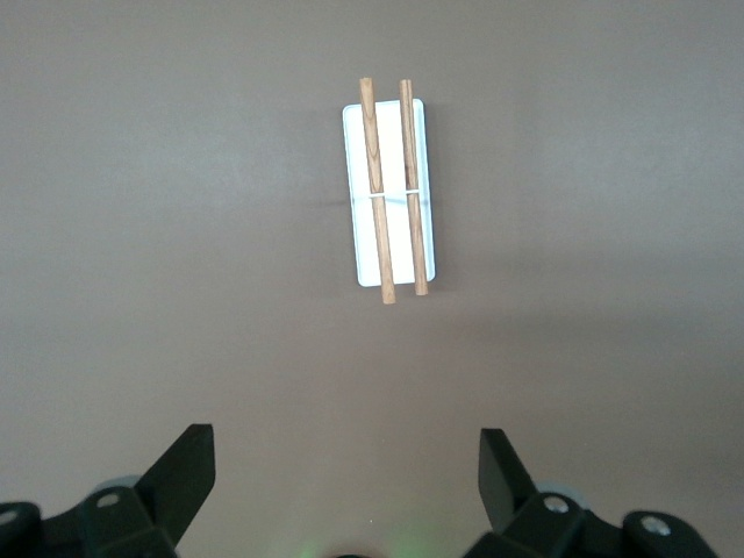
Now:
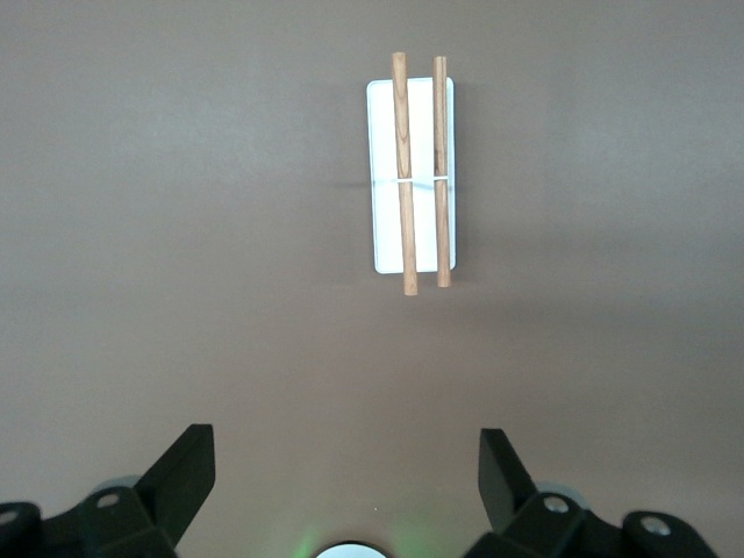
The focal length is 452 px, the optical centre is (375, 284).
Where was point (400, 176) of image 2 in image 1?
[372, 191]
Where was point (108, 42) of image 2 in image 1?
[101, 82]
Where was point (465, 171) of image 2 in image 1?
[439, 185]
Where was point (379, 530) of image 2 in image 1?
[376, 543]
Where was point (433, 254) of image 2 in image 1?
[410, 266]
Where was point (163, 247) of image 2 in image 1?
[155, 270]
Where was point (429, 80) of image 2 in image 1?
[397, 102]
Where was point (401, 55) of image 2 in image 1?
[368, 80]
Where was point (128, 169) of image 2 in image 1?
[121, 197]
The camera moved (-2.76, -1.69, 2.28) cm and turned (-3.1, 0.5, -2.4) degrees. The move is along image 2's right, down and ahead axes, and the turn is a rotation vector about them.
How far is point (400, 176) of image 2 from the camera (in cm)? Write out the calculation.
In image 1: (372, 191)
Lens distortion: small
With the camera's turn undone = (372, 191) rotated by (3.1, -0.5, 2.4) degrees = (372, 165)
Parallax in x = 372 - 400 = -28 px
Pixels from centre = 372 - 375 = -3 px
Depth = (focal length × move right - pixels from centre × move ahead) / parallax = (452 × (-2.76) - (-3) × 2.28) / (-28) = (-1247.52 - (-6.84)) / (-28) = -1240.68 / (-28) = 44.3 cm
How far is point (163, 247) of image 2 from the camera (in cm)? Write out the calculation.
In image 1: (155, 270)
Lens distortion: small
With the camera's turn undone = (155, 270) rotated by (3.1, -0.5, 2.4) degrees = (151, 236)
Parallax in x = 151 - 163 = -12 px
Pixels from centre = 151 - 375 = -224 px
Depth = (focal length × move right - pixels from centre × move ahead) / parallax = (452 × (-2.76) - (-224) × 2.28) / (-12) = (-1247.52 - (-510.72)) / (-12) = -736.8 / (-12) = 61.4 cm
